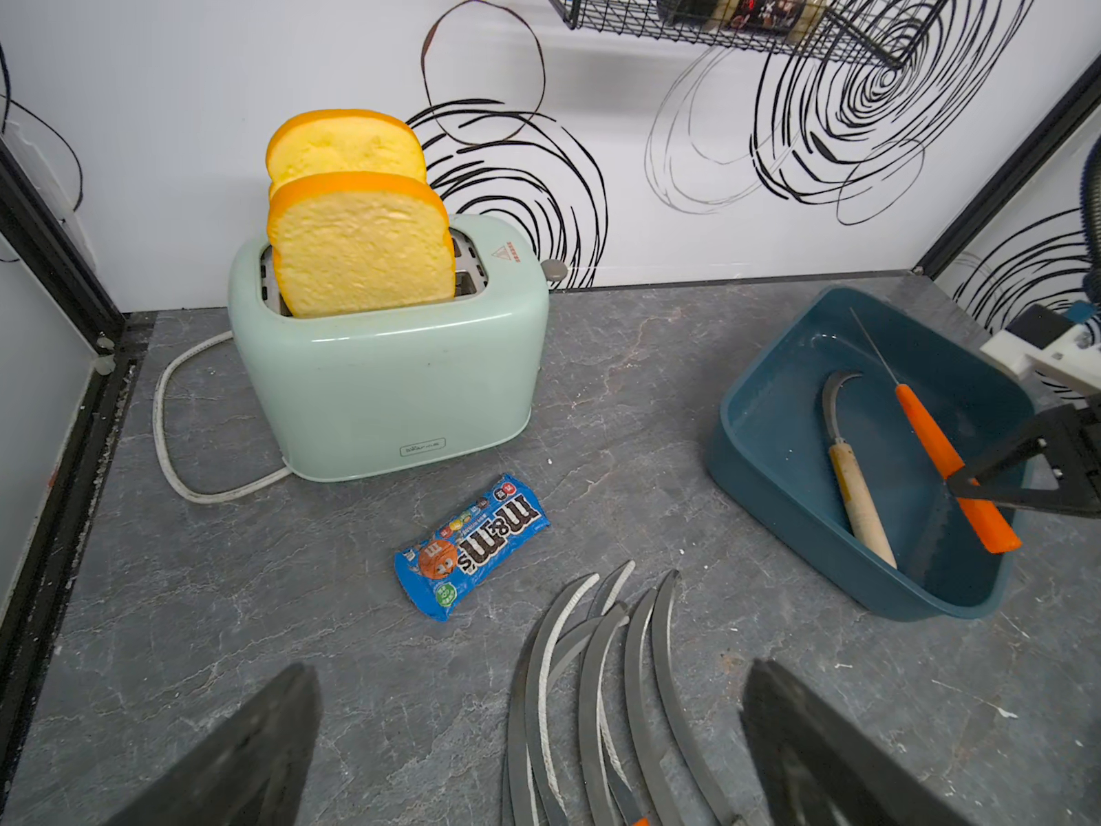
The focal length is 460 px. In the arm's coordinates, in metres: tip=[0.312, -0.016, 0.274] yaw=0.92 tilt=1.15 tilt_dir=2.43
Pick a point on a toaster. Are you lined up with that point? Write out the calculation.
Toaster: pixel (398, 388)
Going straight down, the gripper lands at: (473, 770)
Gap right in the image ≈ -0.073 m
Gap up in the image ≈ 0.200 m
Image right, in the arm's axes = (cos(yaw), sin(yaw)) = (cos(0.92), sin(0.92)) = (0.606, 0.796)
Image up, in the arm's axes = (-sin(yaw), cos(yaw)) = (-0.796, 0.606)
Move = gap right × image right + gap up × image up = -0.073 × (0.606, 0.796) + 0.200 × (-0.796, 0.606) = (-0.203, 0.063) m
New position = tip + move = (0.312, -0.016) + (-0.203, 0.063) = (0.109, 0.047) m
Length of the move = √((-0.203)² + 0.063²) = 0.213 m
Lined up (within 0.02 m)? 0.213 ≥ 0.02, so no
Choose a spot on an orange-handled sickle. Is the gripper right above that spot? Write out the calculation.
Orange-handled sickle: pixel (995, 531)
Going straight down, the gripper lands at: (473, 770)
Gap right in the image ≈ 0.380 m
Gap up in the image ≈ 0.135 m
Image right, in the arm's axes = (cos(yaw), sin(yaw)) = (cos(0.92), sin(0.92)) = (0.606, 0.796)
Image up, in the arm's axes = (-sin(yaw), cos(yaw)) = (-0.796, 0.606)
Move = gap right × image right + gap up × image up = 0.380 × (0.606, 0.796) + 0.135 × (-0.796, 0.606) = (0.123, 0.384) m
New position = tip + move = (0.312, -0.016) + (0.123, 0.384) = (0.435, 0.368) m
Length of the move = √(0.123² + 0.384²) = 0.403 m
Lined up (within 0.02 m)? 0.403 ≥ 0.02, so no
